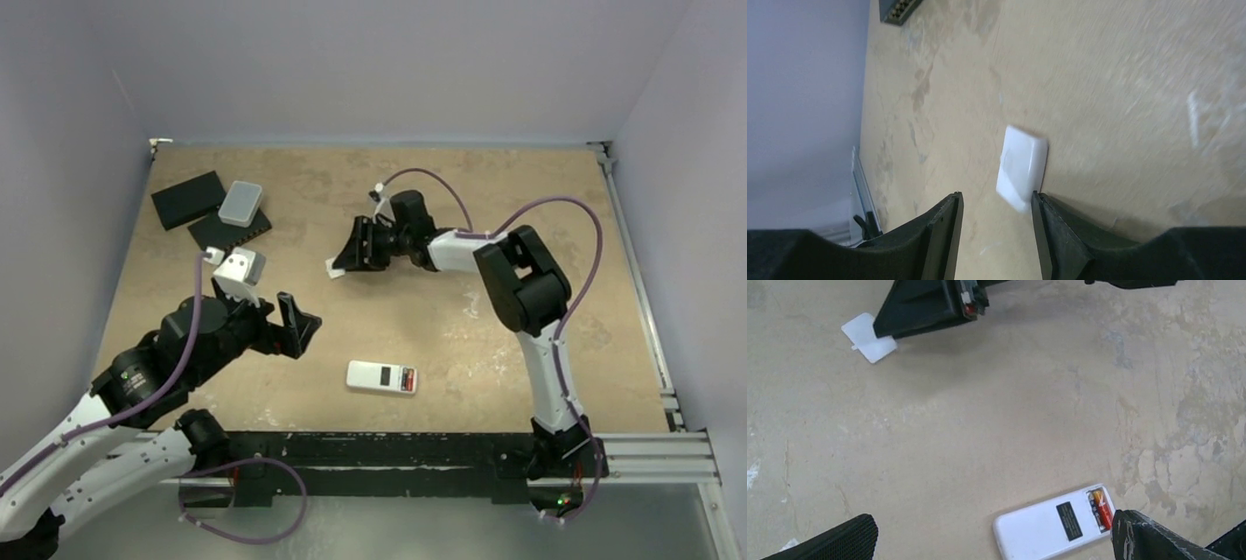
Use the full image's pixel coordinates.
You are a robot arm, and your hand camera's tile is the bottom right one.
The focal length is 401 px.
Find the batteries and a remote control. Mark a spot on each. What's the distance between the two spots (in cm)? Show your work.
Batteries: at (1100, 507), depth ≈ 42.0 cm
Remote control: at (1052, 527), depth ≈ 38.9 cm
Difference across the image ≈ 5.5 cm
Depth difference = 42.0 - 38.9 = 3.1 cm
Total distance = sqrt(difference across the image^2 + depth difference^2) = sqrt(5.5^2 + 3.1^2) = 6.3 cm
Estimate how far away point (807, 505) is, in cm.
33.6
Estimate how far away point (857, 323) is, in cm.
40.0
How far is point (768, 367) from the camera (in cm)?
35.8
